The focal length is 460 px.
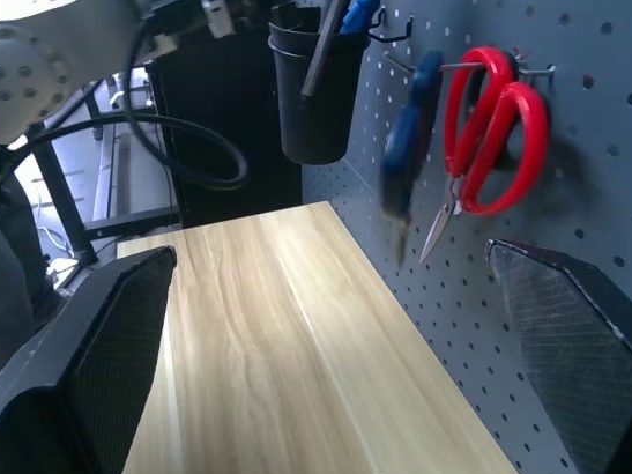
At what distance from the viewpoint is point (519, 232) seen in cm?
27.9

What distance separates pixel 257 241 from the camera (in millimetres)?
573

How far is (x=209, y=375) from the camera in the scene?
40.9 cm

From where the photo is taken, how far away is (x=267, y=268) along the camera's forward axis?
1.731 ft

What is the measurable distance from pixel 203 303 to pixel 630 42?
41.4 centimetres

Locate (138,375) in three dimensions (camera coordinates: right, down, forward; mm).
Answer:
(-32, 25, 80)

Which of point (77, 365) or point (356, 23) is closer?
point (77, 365)

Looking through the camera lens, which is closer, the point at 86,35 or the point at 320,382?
the point at 86,35

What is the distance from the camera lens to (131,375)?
0.08m

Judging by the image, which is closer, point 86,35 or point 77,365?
point 77,365

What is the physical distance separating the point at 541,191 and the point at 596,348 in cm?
20.3

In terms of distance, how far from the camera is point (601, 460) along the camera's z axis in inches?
2.85

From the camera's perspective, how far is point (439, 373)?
40.8 centimetres

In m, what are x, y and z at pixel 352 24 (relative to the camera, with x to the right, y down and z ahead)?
(0.026, -0.149, 0.313)

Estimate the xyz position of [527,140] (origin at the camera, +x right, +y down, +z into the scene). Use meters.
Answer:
(0.100, -0.046, 0.216)

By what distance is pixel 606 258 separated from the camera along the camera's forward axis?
0.740ft

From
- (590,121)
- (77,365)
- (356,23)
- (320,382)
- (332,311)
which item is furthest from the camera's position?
(332,311)

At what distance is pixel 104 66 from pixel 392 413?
327 mm

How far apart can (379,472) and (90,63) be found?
0.33 meters

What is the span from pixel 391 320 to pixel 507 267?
36.7cm

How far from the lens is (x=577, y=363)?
0.254 ft

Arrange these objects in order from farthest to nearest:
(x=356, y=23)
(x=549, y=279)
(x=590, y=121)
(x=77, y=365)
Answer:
(x=356, y=23) → (x=590, y=121) → (x=549, y=279) → (x=77, y=365)

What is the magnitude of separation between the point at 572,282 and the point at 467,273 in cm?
27.7
